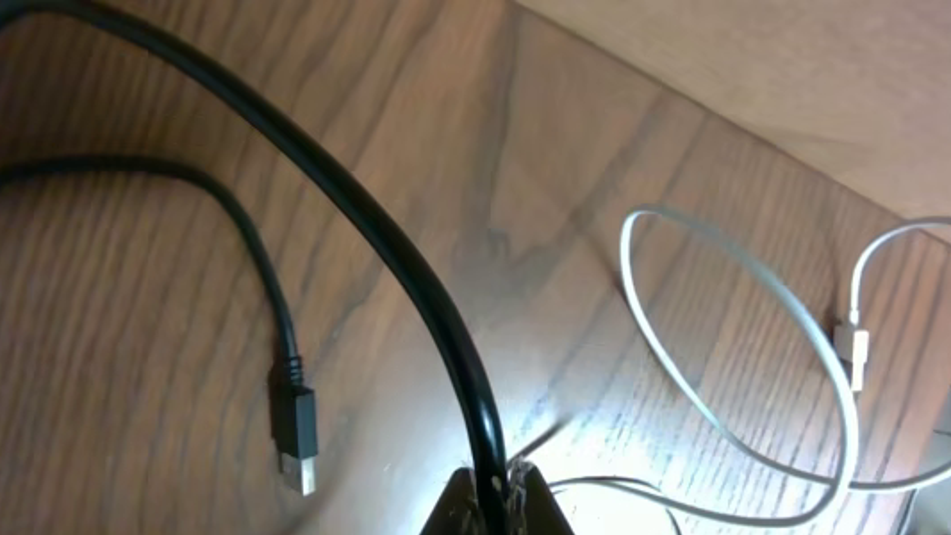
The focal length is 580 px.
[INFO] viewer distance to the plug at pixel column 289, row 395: 181 mm
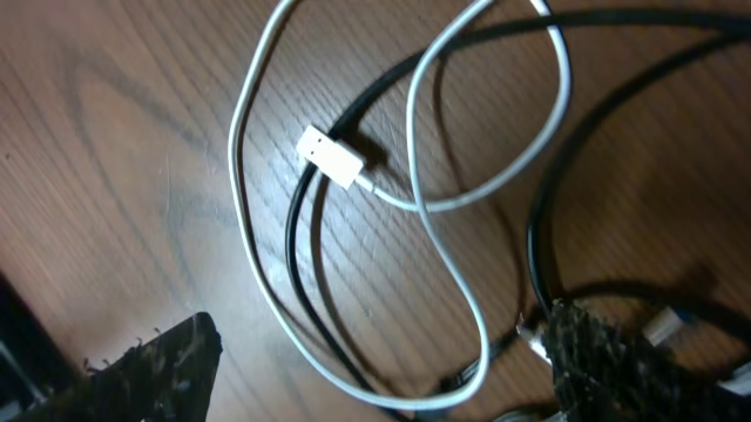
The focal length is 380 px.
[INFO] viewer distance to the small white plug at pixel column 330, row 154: 148 mm
